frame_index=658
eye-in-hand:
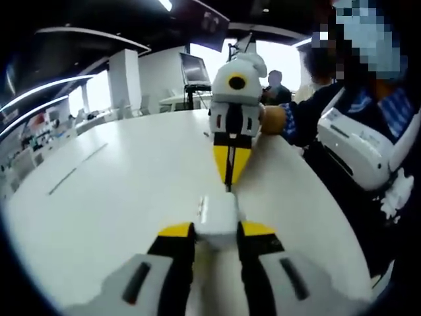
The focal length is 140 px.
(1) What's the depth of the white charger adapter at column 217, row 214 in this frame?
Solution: about 10.6 centimeters
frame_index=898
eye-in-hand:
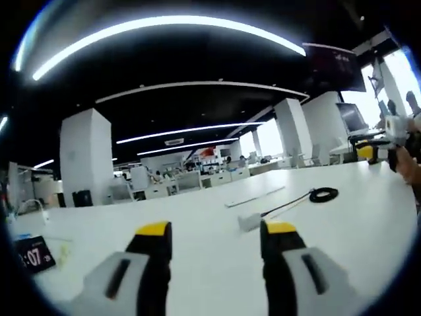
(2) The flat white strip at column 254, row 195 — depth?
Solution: about 55.9 centimeters
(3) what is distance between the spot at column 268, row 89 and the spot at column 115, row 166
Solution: about 607.1 centimeters
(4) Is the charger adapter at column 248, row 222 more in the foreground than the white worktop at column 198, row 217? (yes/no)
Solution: yes
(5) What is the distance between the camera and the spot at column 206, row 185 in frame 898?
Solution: about 265.0 centimeters
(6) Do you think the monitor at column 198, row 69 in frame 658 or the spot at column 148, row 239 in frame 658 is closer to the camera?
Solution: the spot at column 148, row 239 in frame 658
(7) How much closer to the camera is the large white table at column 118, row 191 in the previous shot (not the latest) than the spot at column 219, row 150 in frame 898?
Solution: 485.9 centimeters
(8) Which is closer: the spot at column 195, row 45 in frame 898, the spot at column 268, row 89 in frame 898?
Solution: the spot at column 195, row 45 in frame 898
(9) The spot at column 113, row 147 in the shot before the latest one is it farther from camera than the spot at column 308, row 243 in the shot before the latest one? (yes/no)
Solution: yes
